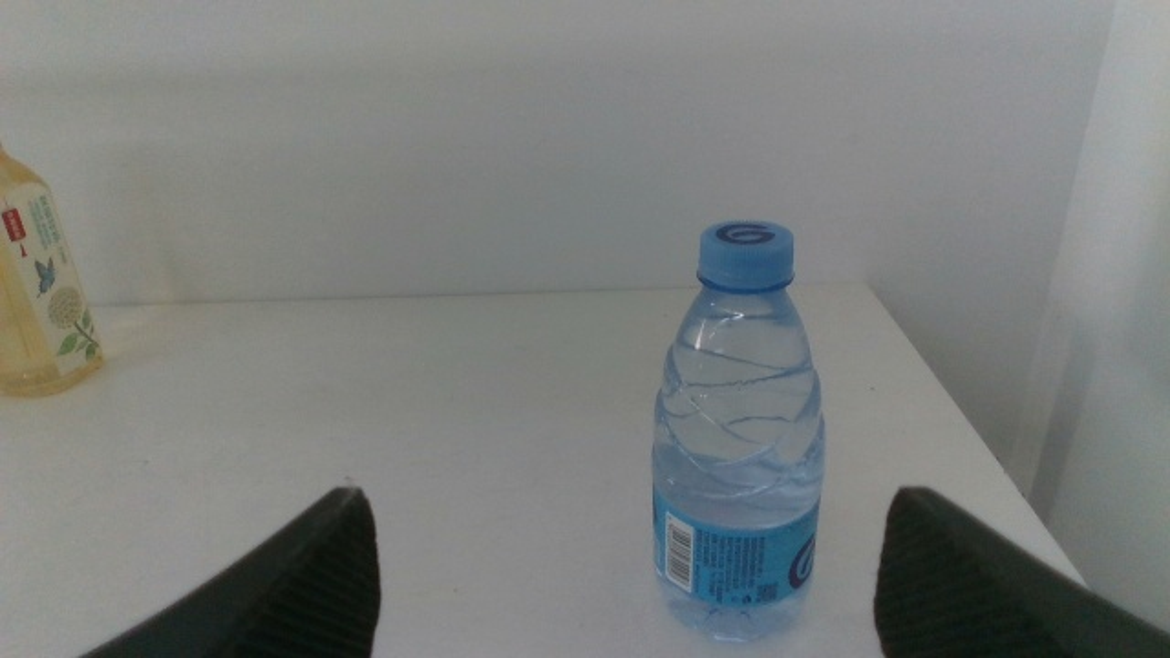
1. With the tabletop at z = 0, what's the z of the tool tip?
17.4 centimeters
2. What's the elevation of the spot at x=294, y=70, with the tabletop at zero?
17.3 centimeters
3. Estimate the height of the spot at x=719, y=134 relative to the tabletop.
12.1 centimeters
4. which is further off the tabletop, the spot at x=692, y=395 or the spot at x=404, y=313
the spot at x=692, y=395
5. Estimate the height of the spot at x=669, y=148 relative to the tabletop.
11.2 centimeters
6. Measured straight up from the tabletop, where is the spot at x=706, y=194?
7.7 centimeters
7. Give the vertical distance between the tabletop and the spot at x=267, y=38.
19.5 centimeters
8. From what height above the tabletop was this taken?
25.4 centimeters
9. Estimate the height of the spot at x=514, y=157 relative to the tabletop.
10.8 centimeters
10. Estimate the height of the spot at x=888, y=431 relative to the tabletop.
0.0 centimeters
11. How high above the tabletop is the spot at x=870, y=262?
1.9 centimeters
